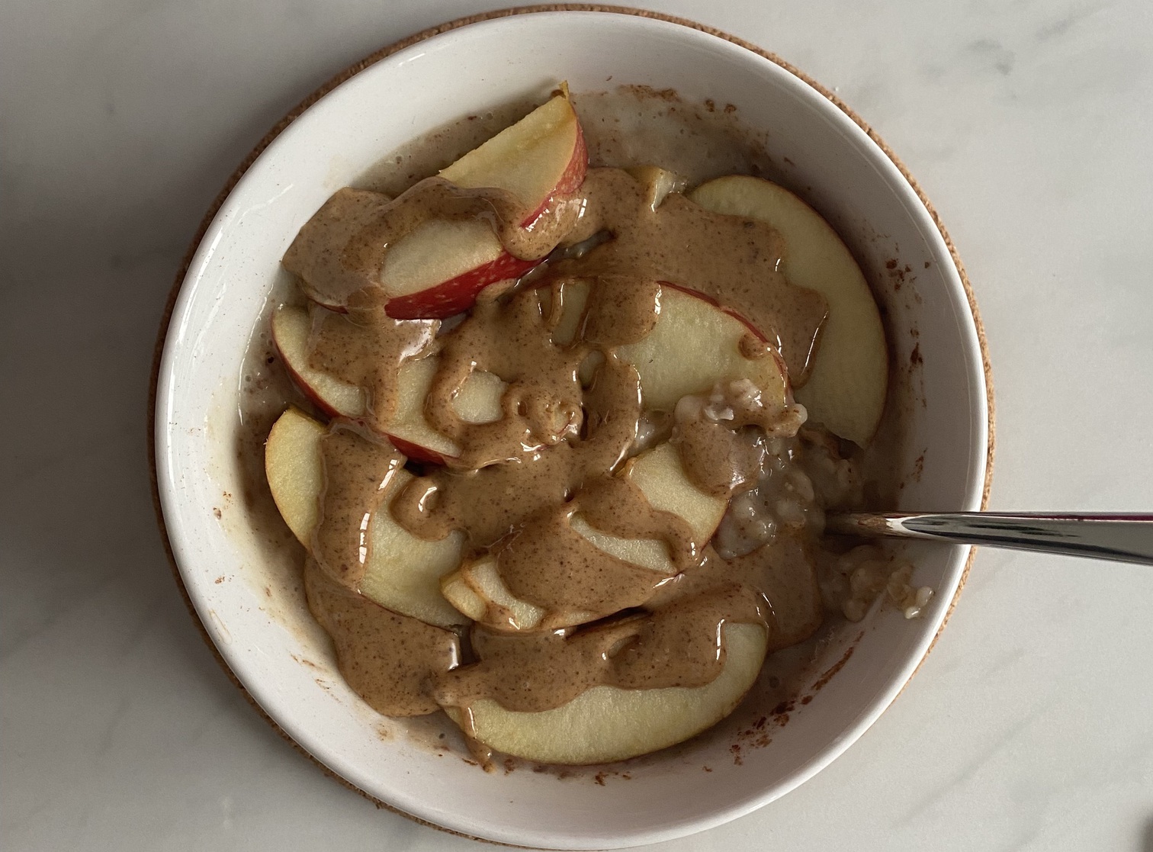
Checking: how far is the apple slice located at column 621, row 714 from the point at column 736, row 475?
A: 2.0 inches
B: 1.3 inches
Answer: A
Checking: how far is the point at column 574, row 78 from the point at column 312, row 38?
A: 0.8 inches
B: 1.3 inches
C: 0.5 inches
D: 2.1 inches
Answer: D
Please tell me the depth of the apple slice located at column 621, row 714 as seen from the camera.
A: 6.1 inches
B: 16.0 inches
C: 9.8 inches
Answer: C
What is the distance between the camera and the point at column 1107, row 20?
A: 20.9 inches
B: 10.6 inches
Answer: B
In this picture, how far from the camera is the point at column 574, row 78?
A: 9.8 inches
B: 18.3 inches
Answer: A
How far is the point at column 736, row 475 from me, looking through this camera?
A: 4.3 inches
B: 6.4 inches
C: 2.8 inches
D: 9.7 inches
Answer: D
